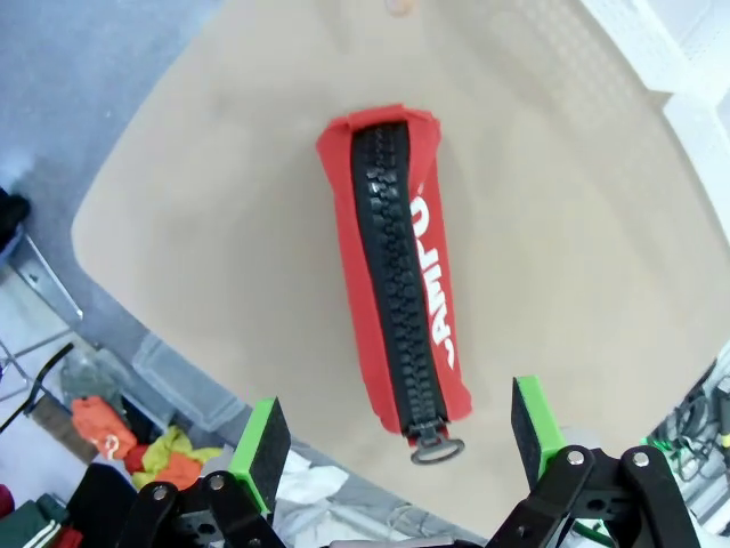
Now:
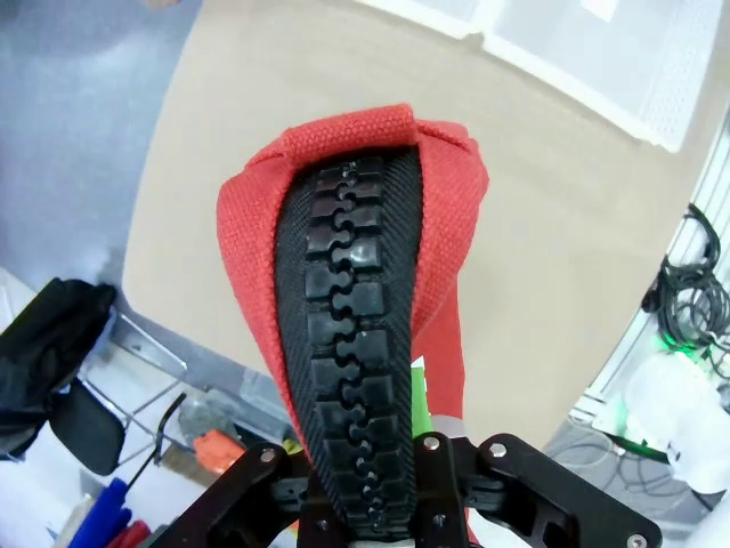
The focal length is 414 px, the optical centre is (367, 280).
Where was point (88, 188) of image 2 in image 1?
[38, 82]
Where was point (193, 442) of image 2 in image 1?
[71, 402]
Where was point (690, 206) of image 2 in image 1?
hidden
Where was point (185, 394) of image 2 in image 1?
[72, 345]
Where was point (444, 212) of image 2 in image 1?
moved
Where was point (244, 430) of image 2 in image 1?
[130, 406]
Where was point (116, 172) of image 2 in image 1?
[74, 74]
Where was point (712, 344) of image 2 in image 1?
[685, 448]
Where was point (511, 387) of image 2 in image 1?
hidden
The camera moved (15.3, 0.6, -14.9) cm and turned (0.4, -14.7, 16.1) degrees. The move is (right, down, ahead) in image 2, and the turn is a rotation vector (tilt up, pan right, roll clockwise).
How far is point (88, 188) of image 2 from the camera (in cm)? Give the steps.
Match in image 1: (38, 82)
Lens distortion: too large to triangulate
Depth by eye ≈ 141.1 cm
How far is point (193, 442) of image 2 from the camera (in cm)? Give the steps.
Match in image 1: (71, 402)
Lens distortion: too large to triangulate
Depth by eye ≈ 151.8 cm
